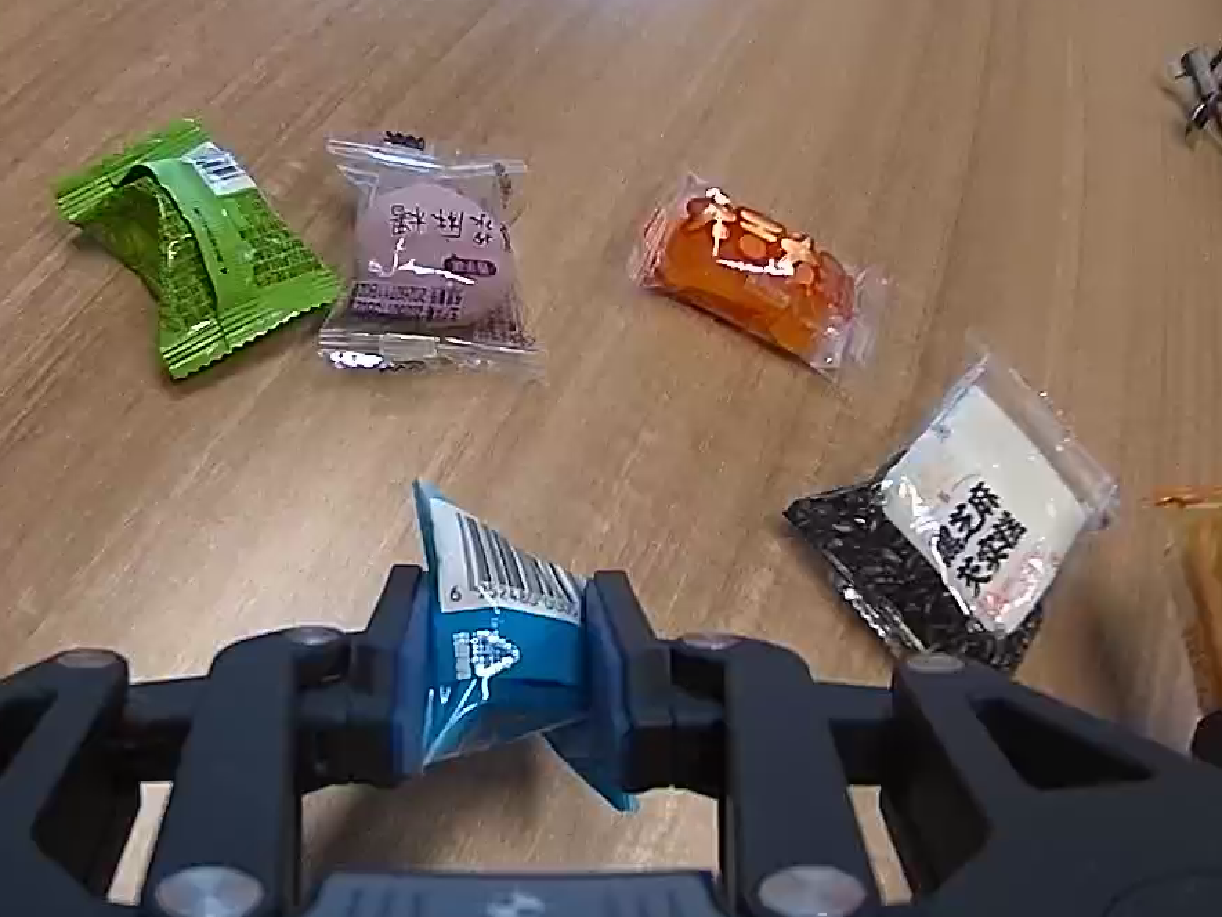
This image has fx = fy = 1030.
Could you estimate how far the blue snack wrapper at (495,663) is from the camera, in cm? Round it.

Maybe 13 centimeters.

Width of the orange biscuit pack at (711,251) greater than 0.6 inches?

yes

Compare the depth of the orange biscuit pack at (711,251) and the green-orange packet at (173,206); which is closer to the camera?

Closer: the green-orange packet

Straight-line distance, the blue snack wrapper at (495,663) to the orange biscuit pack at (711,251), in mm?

Looks like 157 millimeters.

